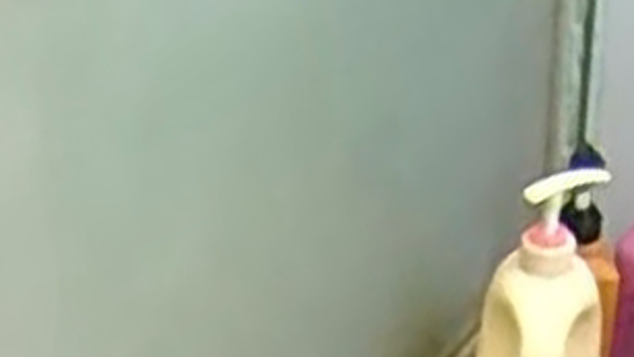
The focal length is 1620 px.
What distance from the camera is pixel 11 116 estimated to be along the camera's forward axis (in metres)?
0.75

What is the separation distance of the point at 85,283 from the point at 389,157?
0.38m

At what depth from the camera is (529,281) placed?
1093 millimetres

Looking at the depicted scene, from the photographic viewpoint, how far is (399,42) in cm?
115.3

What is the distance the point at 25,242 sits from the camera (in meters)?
0.81

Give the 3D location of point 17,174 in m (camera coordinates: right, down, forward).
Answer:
(-0.144, -0.002, 0.776)

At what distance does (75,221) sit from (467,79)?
47.7 cm

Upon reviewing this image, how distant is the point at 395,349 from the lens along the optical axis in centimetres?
124.9

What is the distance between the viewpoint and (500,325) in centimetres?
109.9

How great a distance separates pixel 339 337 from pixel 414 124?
169mm

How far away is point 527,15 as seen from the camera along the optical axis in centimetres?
130.3

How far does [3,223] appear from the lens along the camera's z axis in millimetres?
782

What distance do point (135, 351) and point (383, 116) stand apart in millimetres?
310

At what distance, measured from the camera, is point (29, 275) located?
82.5 cm

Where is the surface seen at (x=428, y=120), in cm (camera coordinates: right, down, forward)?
(8.4, -4.3, 122.6)

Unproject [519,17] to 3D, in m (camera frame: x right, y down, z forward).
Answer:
(0.160, -0.127, 1.290)
